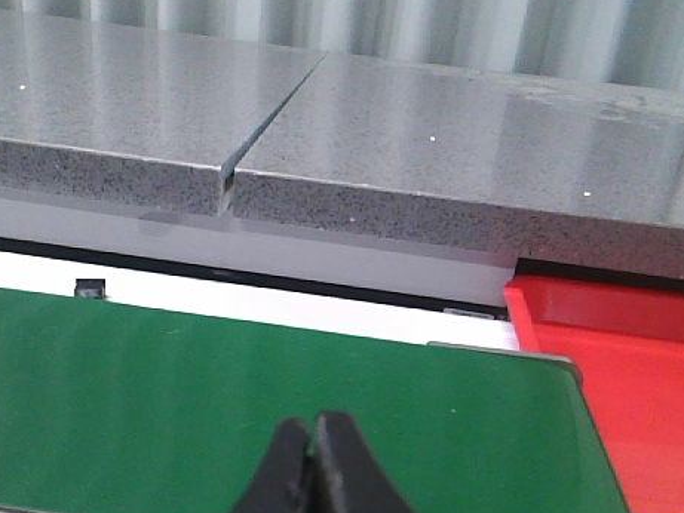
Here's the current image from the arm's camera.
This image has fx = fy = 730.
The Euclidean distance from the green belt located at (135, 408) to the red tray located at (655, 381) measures 14 inches.
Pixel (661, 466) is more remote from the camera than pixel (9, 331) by 3 inches.
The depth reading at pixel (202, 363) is 13 inches.
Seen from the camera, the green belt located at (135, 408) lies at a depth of 12 inches.
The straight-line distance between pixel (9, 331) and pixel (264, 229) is 9 inches.
